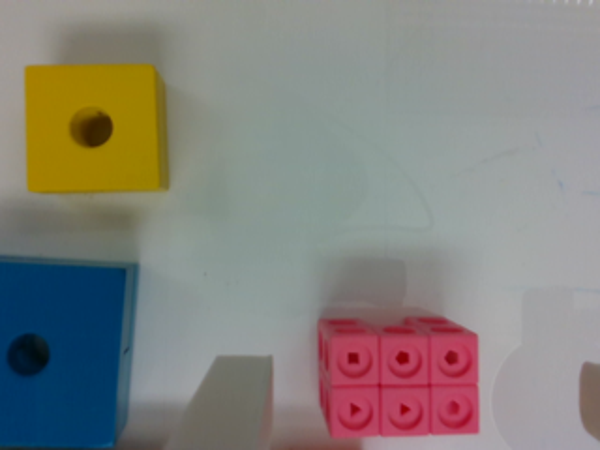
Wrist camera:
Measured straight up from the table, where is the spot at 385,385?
3.7 cm
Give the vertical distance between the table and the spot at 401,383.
3.8 cm
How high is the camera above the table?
26.2 cm
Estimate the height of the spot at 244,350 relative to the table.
0.0 cm
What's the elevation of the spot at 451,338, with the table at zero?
3.8 cm
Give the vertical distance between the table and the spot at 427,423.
3.8 cm
